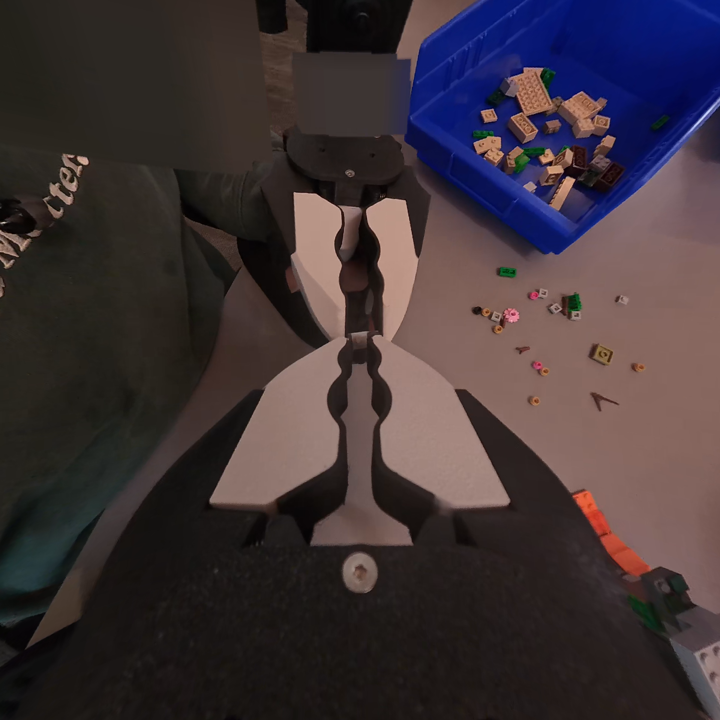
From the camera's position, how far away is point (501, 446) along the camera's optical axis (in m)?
0.076

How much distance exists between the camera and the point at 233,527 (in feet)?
0.194

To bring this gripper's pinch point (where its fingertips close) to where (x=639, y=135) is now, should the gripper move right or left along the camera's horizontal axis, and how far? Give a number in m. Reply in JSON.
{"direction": "right", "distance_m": 0.333}

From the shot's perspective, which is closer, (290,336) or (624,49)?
(290,336)

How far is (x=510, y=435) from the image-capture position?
7.9cm

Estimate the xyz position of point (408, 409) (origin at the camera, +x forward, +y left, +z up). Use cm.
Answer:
(8.8, -1.4, -1.4)

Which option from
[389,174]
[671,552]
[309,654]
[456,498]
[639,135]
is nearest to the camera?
[309,654]

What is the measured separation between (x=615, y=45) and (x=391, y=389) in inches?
21.59

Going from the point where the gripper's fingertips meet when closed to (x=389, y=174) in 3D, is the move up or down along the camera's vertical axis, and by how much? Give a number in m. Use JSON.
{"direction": "up", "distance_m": 0.104}

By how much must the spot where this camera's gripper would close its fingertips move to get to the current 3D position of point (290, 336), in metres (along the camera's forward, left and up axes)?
(0.151, 0.068, 0.014)

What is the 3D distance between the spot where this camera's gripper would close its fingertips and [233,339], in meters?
0.194

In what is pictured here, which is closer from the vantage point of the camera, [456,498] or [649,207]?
[456,498]

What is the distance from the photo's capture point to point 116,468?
0.242m

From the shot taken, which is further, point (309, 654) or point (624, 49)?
point (624, 49)

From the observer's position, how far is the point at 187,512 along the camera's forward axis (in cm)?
6.2

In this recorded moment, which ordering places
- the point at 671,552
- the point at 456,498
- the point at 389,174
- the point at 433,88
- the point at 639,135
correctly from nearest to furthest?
1. the point at 456,498
2. the point at 389,174
3. the point at 671,552
4. the point at 433,88
5. the point at 639,135

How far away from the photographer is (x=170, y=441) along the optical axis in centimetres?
26.8

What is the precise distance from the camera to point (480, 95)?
1.178ft

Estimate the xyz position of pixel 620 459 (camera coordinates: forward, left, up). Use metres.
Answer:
(0.263, -0.227, -0.087)

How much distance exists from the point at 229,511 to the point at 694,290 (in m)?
0.454

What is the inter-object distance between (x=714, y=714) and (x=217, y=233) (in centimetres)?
48.0

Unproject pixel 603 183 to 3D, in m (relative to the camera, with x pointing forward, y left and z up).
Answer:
(0.328, -0.264, 0.192)

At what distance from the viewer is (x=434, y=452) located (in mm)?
75

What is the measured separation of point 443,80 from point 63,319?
386 mm

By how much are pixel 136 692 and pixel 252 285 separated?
30.7 cm

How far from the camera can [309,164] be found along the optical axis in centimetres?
17.4

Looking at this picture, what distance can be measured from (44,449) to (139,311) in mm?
104
